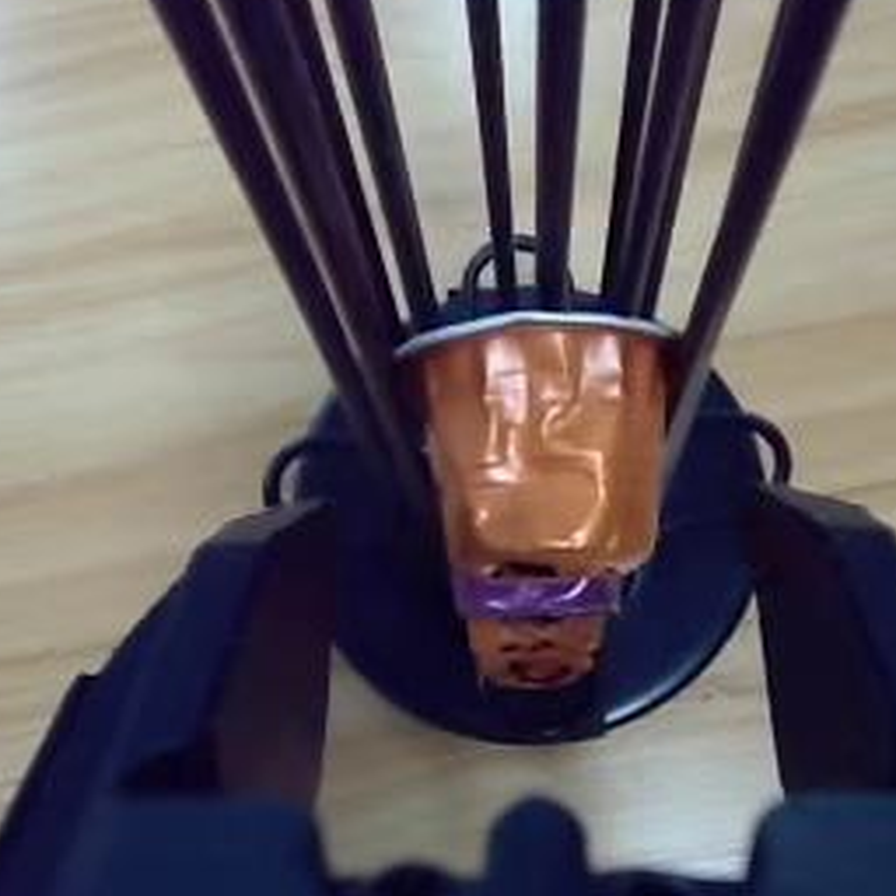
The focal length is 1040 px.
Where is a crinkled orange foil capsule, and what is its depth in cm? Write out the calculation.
Location: (547, 404)
Edges: (446, 518), (658, 472)
Span in the image = √((658 - 446)² + (518 - 472)²) = 217 px
Actual span ≈ 2.3 cm
Depth = focal length · actual span / span in the image = 1040 · 2.3 / 217 = 11.0 cm
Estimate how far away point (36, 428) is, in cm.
25.0
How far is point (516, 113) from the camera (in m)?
0.27
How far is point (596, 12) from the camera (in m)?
0.27
